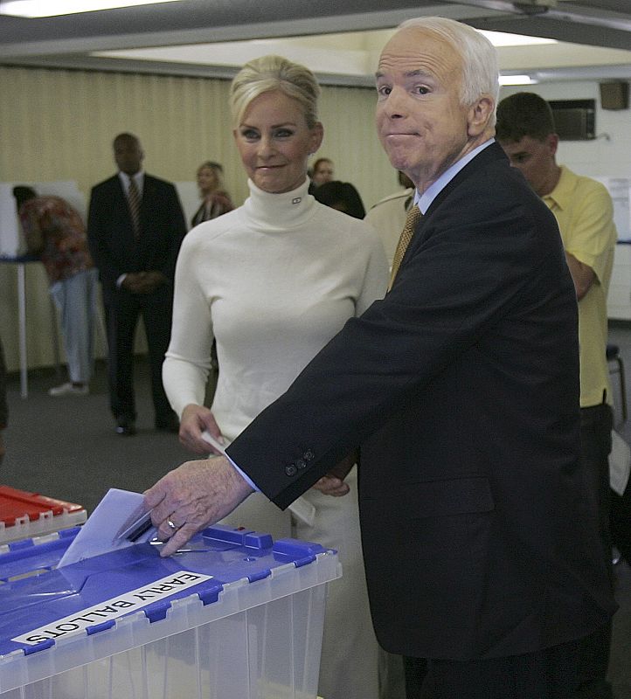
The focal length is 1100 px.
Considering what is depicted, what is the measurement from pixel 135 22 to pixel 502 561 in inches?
86.2

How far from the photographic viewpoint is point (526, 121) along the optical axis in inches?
125

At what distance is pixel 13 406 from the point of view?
793cm

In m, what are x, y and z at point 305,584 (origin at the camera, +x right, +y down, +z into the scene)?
(-0.01, 0.31, 1.47)

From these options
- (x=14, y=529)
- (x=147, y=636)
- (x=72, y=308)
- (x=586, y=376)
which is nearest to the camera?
(x=147, y=636)

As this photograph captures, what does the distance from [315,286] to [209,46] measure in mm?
7228

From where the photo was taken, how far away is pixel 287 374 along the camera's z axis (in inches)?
87.4

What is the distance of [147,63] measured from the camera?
349 inches

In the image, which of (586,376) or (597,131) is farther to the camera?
(597,131)

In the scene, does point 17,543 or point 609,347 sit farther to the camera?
point 609,347

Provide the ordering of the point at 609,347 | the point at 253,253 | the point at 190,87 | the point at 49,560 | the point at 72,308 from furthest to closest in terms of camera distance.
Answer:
the point at 190,87, the point at 72,308, the point at 609,347, the point at 253,253, the point at 49,560

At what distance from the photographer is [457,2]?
98.8 inches

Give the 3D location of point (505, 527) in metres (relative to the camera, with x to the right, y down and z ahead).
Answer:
(0.26, 0.25, 1.52)

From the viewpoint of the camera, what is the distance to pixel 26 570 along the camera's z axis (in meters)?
1.45

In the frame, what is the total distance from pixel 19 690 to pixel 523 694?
2.47ft

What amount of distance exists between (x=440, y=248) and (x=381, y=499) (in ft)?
1.22

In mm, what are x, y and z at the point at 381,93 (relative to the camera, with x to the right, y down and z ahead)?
(98, -380, 1627)

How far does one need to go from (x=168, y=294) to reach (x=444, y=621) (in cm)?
563

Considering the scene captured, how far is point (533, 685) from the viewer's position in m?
1.58

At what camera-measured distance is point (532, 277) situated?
1.46 m

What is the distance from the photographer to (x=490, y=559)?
151 centimetres

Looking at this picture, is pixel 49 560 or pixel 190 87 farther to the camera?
pixel 190 87

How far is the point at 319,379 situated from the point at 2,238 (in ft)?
24.1
